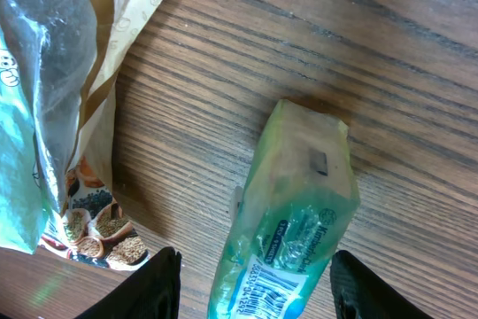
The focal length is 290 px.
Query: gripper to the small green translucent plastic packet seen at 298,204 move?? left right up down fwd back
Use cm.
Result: Roughly 0.9 cm right, 3.3 cm up and 1.4 cm back.
